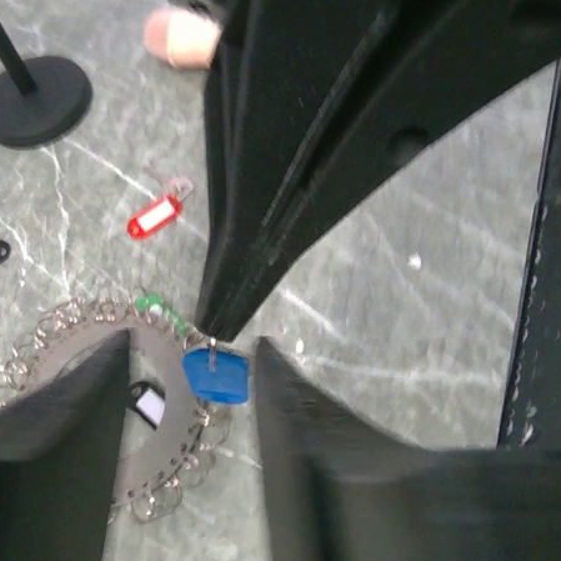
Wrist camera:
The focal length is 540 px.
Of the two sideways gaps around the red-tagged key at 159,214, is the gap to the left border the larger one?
no
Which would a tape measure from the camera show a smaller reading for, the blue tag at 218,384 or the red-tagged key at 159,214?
the blue tag
